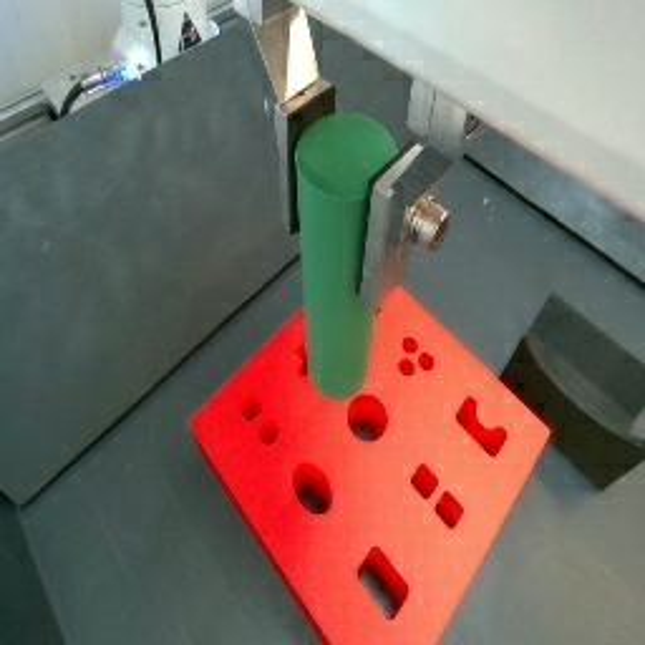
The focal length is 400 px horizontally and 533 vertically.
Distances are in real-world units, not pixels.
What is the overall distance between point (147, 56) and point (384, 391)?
58.9 cm

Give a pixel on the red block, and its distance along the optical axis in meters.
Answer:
(391, 505), 0.317 meters

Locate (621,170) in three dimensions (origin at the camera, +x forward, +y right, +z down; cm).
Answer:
(6.0, 4.7, -1.8)

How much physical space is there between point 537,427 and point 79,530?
1.371 feet

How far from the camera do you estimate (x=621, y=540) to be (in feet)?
1.161

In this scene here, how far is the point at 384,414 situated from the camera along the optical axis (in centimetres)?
36.0

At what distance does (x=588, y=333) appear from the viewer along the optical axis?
421 mm

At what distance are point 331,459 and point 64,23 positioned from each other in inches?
28.34

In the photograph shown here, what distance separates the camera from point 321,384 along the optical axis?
0.623 feet

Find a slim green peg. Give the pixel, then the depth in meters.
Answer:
(336, 293), 0.143 meters

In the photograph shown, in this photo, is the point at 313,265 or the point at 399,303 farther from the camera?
the point at 399,303

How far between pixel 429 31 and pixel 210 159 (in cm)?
40.1

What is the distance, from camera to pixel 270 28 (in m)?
0.118

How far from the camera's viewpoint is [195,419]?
0.349 metres

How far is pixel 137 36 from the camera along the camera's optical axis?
2.135 ft

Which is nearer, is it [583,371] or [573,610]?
[573,610]

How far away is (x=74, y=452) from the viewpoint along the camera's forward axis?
37.6cm

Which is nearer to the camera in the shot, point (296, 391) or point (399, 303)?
point (296, 391)

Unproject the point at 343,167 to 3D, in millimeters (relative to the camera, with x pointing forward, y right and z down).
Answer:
(122, 9, -37)
